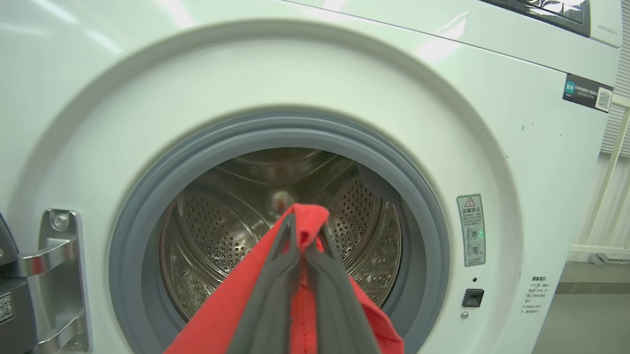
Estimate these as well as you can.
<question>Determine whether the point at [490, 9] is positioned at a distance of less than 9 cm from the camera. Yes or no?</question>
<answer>No</answer>
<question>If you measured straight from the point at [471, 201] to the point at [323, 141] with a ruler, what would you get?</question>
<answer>14.0 cm</answer>
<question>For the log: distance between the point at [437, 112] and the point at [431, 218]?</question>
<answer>8.4 cm</answer>
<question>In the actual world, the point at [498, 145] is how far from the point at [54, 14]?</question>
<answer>30.8 cm</answer>
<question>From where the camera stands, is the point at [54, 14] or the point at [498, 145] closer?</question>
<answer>The point at [54, 14]</answer>
